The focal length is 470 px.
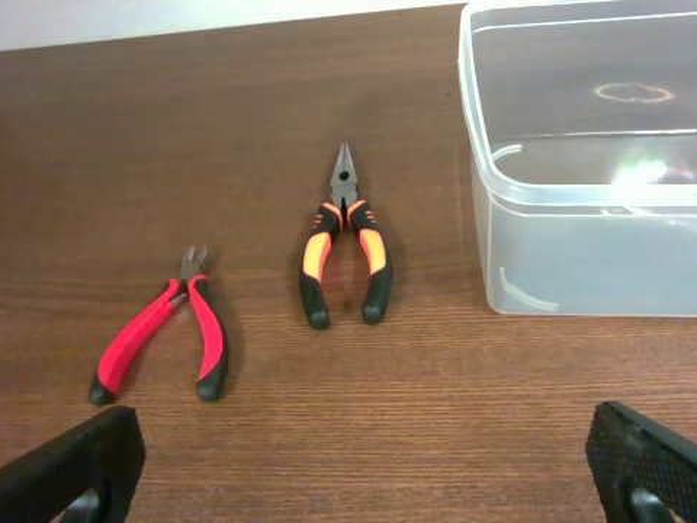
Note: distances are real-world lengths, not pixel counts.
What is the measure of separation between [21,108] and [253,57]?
24.6cm

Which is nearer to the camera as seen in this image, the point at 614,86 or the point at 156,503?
the point at 156,503

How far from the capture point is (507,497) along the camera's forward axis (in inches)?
7.67

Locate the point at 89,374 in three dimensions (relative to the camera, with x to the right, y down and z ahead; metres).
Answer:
(-0.144, 0.063, 0.267)

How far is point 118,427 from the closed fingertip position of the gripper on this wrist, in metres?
0.046

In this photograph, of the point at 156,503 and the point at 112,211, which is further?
the point at 112,211

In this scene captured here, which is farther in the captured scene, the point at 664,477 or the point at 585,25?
the point at 585,25

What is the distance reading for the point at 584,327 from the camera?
0.794ft

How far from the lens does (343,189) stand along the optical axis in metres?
0.322

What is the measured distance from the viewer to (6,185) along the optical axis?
407 mm

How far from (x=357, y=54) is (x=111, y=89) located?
10.29 inches

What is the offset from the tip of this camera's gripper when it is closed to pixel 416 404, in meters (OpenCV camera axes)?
(0.030, 0.036, 0.133)

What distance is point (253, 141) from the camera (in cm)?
40.2

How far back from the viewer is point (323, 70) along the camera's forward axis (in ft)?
1.542

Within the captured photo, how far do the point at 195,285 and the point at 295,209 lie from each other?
90 mm

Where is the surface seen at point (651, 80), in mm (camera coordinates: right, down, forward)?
(200, -119, 300)

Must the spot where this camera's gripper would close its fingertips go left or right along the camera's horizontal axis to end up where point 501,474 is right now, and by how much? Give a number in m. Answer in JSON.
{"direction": "right", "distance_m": 0.063}

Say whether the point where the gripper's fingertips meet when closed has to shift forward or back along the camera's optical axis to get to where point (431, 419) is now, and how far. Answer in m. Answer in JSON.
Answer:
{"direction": "forward", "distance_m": 0.127}

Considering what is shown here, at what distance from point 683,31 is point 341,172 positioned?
230mm

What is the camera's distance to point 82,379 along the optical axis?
0.867 ft

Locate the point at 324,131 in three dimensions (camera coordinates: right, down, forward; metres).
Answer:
(-0.020, -0.109, 0.396)

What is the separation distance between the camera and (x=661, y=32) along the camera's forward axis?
278mm

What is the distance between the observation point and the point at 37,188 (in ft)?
1.303

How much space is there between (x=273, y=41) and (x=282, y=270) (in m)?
0.347

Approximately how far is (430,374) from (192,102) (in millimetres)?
362

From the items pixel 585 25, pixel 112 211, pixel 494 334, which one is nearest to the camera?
pixel 494 334

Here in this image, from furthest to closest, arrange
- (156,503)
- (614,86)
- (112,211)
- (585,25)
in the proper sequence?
(112,211) > (614,86) > (585,25) > (156,503)
